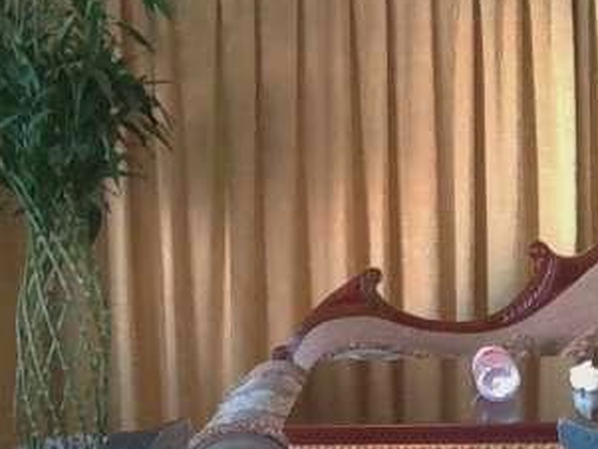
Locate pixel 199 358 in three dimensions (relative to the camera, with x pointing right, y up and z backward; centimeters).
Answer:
(-41.2, -56.2, -327.8)

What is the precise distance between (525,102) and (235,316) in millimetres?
1468

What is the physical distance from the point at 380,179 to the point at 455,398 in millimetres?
2076

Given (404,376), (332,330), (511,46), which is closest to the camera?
(404,376)

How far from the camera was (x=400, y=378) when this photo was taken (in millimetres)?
1310

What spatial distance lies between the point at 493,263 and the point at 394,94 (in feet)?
2.60

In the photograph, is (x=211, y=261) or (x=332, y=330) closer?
(x=332, y=330)

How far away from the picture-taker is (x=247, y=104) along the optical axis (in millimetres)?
3235

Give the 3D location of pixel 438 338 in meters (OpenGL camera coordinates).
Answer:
(0.460, -0.378, -2.553)

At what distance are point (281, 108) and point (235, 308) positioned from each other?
0.85m

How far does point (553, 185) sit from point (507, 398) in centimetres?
211.1

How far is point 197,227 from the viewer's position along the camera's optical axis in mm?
3266

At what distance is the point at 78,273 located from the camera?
2.56 meters

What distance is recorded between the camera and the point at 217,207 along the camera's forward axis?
325.6 cm

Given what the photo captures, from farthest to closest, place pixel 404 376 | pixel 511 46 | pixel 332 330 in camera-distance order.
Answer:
1. pixel 511 46
2. pixel 332 330
3. pixel 404 376

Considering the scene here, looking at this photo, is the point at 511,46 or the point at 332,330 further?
the point at 511,46

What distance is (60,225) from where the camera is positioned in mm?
2582

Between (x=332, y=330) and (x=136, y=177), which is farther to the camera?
(x=136, y=177)

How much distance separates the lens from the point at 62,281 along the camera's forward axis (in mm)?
2548

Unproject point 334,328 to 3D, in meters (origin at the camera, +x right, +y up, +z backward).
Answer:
(0.121, -0.348, -2.592)

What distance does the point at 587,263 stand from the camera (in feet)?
8.48

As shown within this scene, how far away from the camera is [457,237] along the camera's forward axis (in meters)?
3.14

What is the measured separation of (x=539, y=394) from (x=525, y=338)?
4.529 ft
